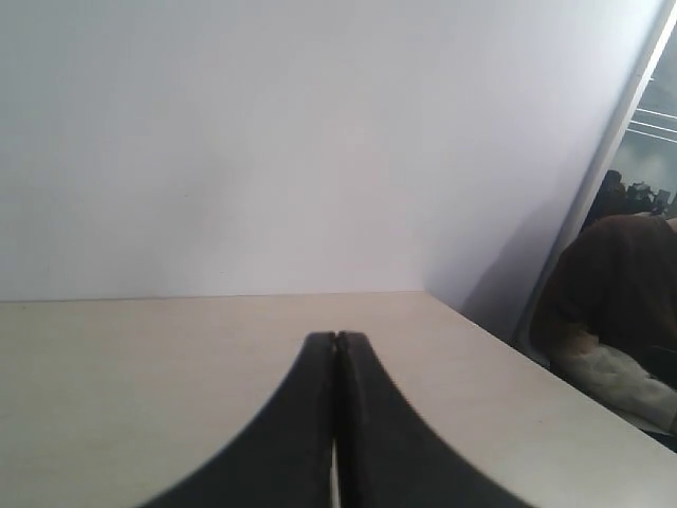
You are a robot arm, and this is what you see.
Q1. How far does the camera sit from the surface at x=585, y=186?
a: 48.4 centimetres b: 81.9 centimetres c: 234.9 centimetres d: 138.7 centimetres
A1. d: 138.7 centimetres

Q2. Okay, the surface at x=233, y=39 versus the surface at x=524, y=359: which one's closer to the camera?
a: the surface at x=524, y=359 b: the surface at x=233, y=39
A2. b: the surface at x=233, y=39

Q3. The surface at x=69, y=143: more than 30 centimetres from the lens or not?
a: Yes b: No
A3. a: Yes

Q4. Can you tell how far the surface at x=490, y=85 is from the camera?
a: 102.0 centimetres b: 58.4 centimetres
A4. a: 102.0 centimetres

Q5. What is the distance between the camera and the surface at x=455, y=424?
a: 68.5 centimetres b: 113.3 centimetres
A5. a: 68.5 centimetres

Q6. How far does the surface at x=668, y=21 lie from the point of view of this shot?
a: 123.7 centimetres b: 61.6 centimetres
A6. a: 123.7 centimetres

